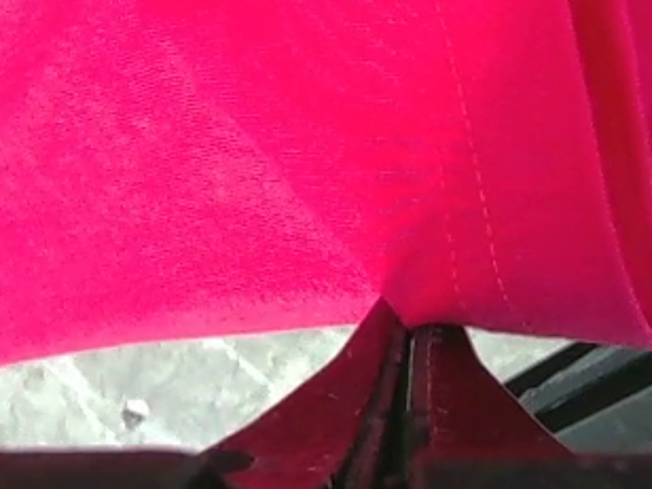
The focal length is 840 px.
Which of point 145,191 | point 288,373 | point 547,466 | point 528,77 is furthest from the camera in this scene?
point 288,373

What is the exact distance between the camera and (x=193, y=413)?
0.266m

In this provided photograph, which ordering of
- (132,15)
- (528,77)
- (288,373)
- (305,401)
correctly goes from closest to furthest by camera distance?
(305,401) < (528,77) < (132,15) < (288,373)

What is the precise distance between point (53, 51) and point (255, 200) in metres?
0.048

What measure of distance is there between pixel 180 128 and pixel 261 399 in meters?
0.110

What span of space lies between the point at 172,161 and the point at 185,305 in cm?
4.2

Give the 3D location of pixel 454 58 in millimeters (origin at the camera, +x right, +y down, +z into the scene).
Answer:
(22, -31, 138)

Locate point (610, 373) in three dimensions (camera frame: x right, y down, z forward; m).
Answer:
(0.079, 0.036, 0.225)

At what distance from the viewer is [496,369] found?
0.757ft

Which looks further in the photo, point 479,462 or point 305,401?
point 305,401

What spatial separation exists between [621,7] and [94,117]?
0.343 feet

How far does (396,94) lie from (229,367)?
0.394 ft

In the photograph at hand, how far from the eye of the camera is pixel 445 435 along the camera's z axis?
82 mm

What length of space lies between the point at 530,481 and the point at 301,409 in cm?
6.1

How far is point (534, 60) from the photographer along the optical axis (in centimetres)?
13.0

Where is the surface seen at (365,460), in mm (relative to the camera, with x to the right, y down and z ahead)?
(4, 20, 77)

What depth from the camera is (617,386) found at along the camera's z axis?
0.223 m

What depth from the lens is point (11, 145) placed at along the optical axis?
0.597 feet

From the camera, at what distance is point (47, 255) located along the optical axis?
204mm

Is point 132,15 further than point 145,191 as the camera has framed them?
No

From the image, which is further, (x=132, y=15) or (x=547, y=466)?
(x=132, y=15)

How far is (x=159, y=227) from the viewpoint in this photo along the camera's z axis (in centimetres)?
19.0

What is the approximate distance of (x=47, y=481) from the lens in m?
0.036
